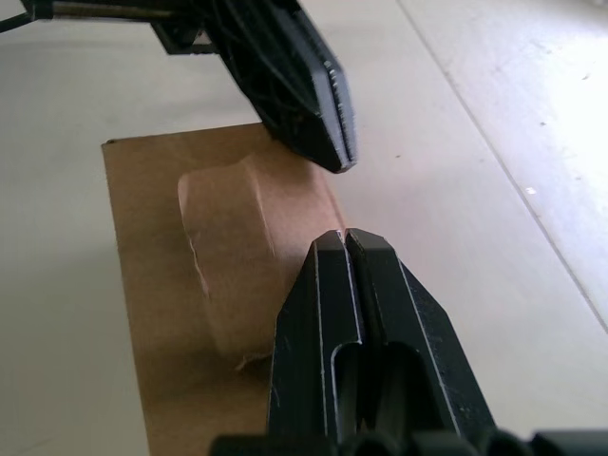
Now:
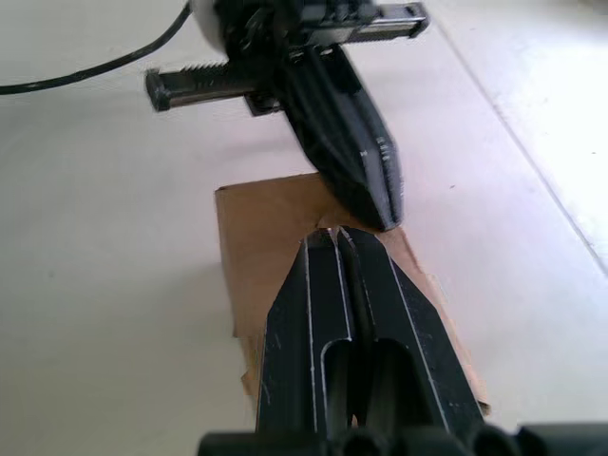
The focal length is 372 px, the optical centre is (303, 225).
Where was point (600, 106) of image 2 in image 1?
[549, 78]
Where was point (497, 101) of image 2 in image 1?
[448, 68]
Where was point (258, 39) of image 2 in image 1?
out of view
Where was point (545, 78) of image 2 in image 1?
[497, 47]
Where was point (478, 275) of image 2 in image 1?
[425, 249]
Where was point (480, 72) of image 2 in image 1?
[431, 37]
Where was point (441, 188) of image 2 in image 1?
[388, 157]
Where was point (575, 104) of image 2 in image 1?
[525, 75]
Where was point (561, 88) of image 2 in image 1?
[512, 58]
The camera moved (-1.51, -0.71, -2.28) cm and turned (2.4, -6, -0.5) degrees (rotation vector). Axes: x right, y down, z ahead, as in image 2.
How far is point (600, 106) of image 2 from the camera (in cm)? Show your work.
Match in image 1: (549, 78)
Lens distortion: too large to triangulate
Depth: about 29.1 cm
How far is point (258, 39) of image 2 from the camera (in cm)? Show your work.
Match in image 1: out of view, so can't triangulate
Depth: about 13.7 cm
